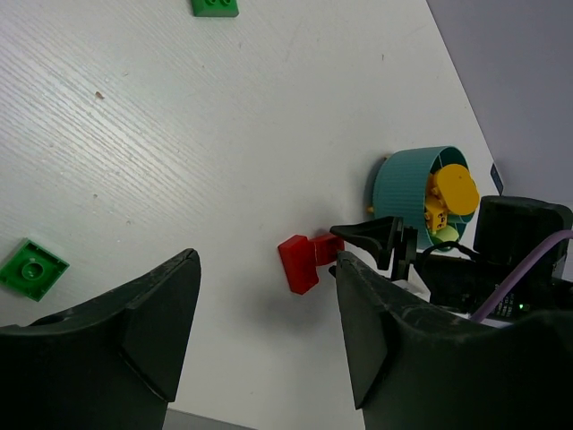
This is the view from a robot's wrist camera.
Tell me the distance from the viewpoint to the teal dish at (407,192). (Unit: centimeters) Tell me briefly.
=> Measured from the camera, the teal dish at (407,192) is 45.3 centimetres away.
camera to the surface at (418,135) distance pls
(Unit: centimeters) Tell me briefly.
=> Looking through the camera, the surface at (418,135) is about 60.3 centimetres away.
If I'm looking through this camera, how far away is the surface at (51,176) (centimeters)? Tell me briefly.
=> The depth of the surface at (51,176) is 26.1 centimetres.
